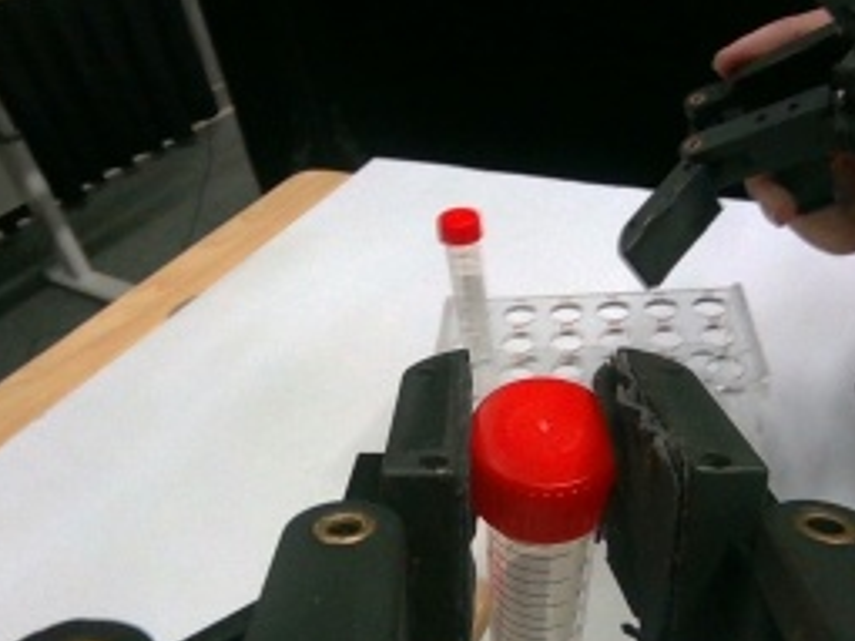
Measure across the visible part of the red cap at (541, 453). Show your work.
Physical span ≈ 2.0 cm
Opposite edges: (541, 380), (541, 541)
Span in the image = 541 − 380 = 161 px
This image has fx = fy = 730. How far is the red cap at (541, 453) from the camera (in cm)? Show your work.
Depth = focal length × physical span ÷ span in the image = 730 × 2.0 ÷ 161 = 9.1 cm
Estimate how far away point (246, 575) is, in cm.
36.3
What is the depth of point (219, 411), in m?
0.462
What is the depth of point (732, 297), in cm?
37.2
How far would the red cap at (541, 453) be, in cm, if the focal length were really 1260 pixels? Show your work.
Depth = focal length × physical span ÷ span in the image = 1260 × 2.0 ÷ 161 = 15.7 cm
